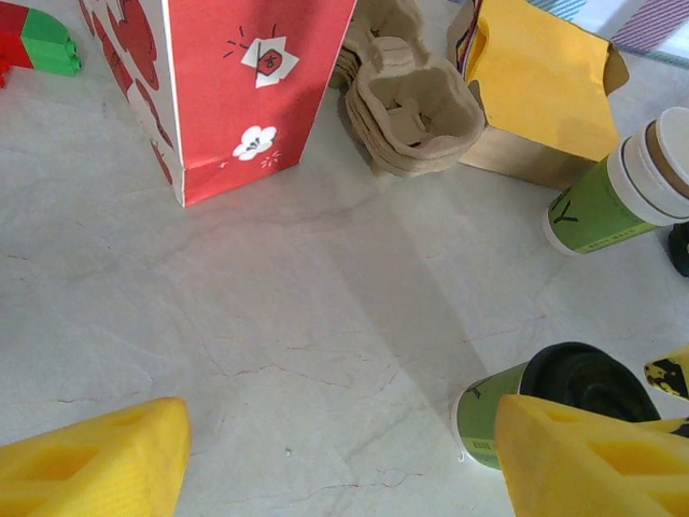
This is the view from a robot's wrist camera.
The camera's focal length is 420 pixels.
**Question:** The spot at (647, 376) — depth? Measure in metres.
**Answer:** 0.255 m

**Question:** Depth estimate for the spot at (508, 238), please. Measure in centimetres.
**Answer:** 42.6 cm

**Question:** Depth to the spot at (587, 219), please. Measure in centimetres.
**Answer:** 39.0 cm

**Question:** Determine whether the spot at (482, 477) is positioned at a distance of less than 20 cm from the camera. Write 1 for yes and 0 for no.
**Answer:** 0

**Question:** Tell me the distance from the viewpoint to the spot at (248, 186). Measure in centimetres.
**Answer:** 35.9 cm

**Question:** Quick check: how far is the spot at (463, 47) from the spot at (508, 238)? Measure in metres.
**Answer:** 0.220 m

